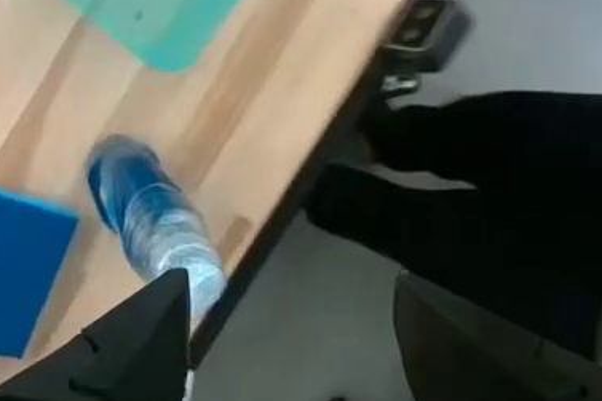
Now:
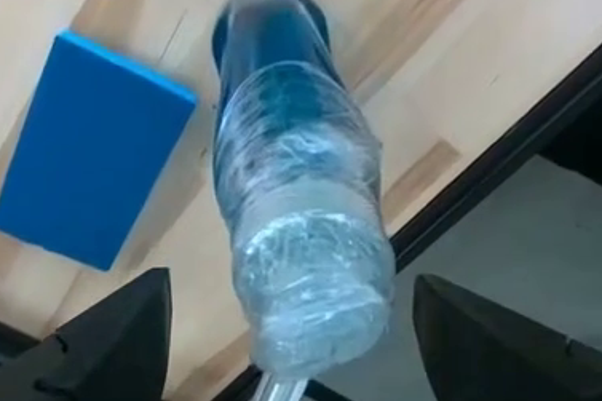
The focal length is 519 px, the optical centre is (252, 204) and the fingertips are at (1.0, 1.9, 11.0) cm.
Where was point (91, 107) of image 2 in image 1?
[2, 234]
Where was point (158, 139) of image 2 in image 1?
[53, 249]
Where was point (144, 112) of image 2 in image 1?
[42, 231]
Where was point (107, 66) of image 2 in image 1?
[12, 204]
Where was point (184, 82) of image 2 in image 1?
[68, 205]
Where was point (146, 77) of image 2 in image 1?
[41, 207]
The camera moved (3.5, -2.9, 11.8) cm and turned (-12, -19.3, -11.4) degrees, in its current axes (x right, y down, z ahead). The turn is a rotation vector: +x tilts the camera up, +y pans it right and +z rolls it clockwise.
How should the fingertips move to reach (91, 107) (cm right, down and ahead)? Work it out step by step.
Match in image 1: (2, 234)
Lens distortion: small
Corrected for the turn = (2, 234) rotated by (12, 19.3, 11.4) degrees = (200, 97)
Shift in x = 200 - 91 = 109 px
Pixels from centre = 200 - 252 = -52 px
Depth = (focal length * move right - pixels from centre * move ahead) / shift = (519 * 3.5 - (-52) * 11.8) / 109 = (1816.5 - (-613.6)) / 109 = 2430.1 / 109 = 22.3 cm
Right of the camera = (x - centre x) * depth / focal length = (91 - 252) * 22.3 / 519 = -6.9 cm
Down from the camera = (y - centre y) * depth / focal length = (107 - 204) * 22.3 / 519 = -4.2 cm
Offset = (right, down, depth) - fingertips = (-6.9, -4.2, 22.3) - (1.0, 1.9, 11.0) = (-7.9, -6.1, 11.3) cm
Is that point where the fingertips would close? no
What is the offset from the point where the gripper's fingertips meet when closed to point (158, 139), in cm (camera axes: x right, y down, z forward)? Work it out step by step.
Match in image 1: (53, 249)
Lens distortion: small
Corrected for the turn = (53, 249) rotated by (12, 19.3, 11.4) degrees = (241, 119)
Shift in x = 241 - 158 = 83 px
Pixels from centre = 241 - 252 = -11 px
Depth = (focal length * move right - pixels from centre * move ahead) / shift = (519 * 3.5 - (-11) * 11.8) / 83 = (1816.5 - (-129.8)) / 83 = 1946.3 / 83 = 23.4 cm
Right of the camera = (x - centre x) * depth / focal length = (158 - 252) * 23.4 / 519 = -4.2 cm
Down from the camera = (y - centre y) * depth / focal length = (139 - 204) * 23.4 / 519 = -2.9 cm
Offset = (right, down, depth) - fingertips = (-4.2, -2.9, 23.4) - (1.0, 1.9, 11.0) = (-5.2, -4.8, 12.4) cm
Is that point where the fingertips would close? no
